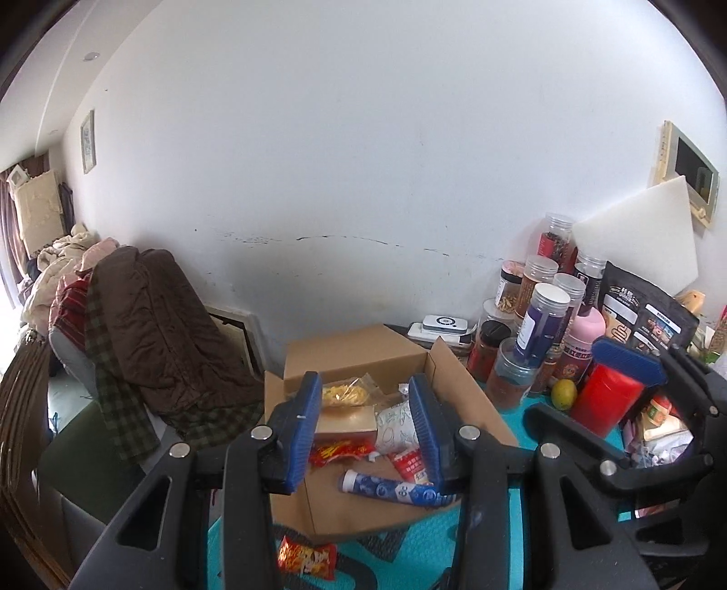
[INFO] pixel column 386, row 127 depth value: 45.6 cm
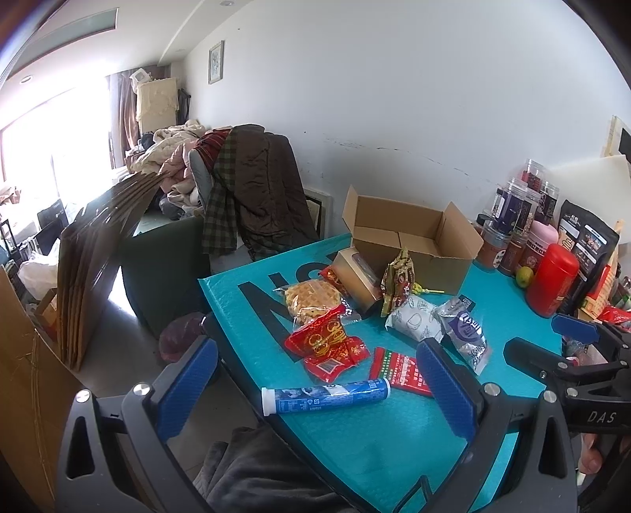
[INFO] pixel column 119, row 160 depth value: 216.5 cm
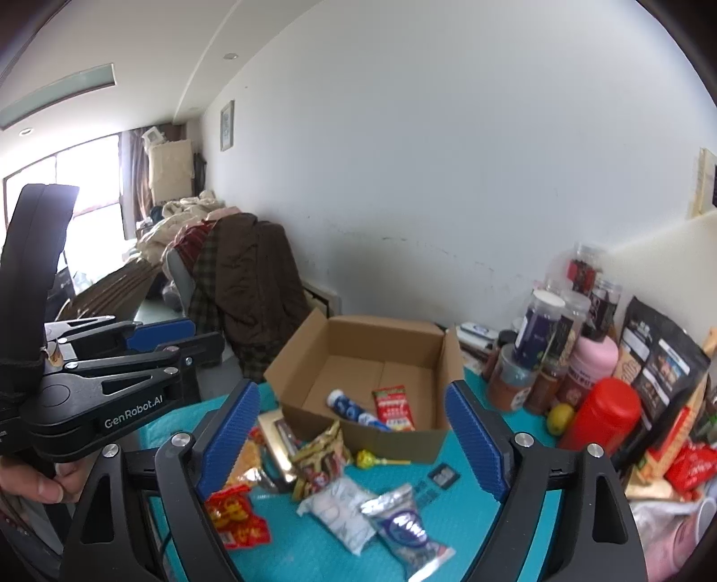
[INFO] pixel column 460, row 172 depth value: 56.8 cm
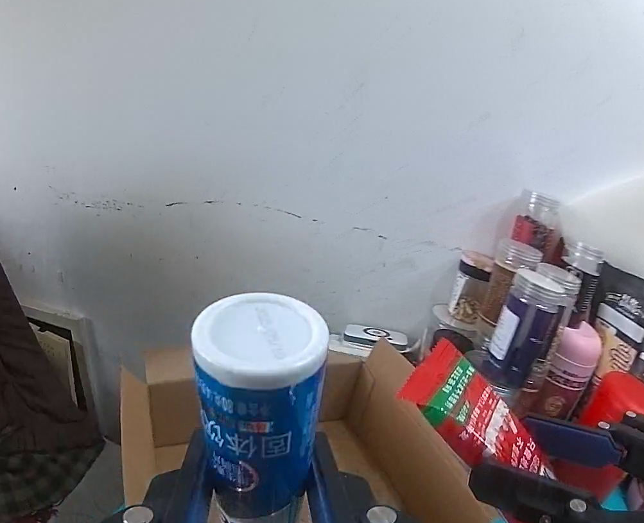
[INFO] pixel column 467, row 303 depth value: 53.6 cm
